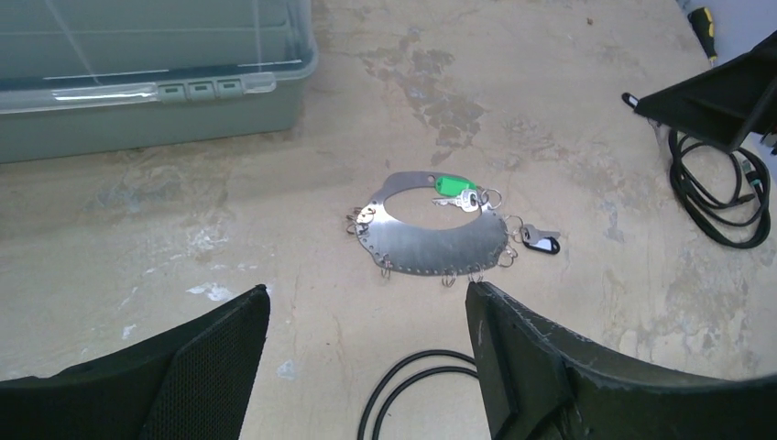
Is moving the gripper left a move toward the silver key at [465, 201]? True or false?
false

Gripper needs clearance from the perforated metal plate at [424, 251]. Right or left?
left

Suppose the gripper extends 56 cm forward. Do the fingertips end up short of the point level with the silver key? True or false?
false

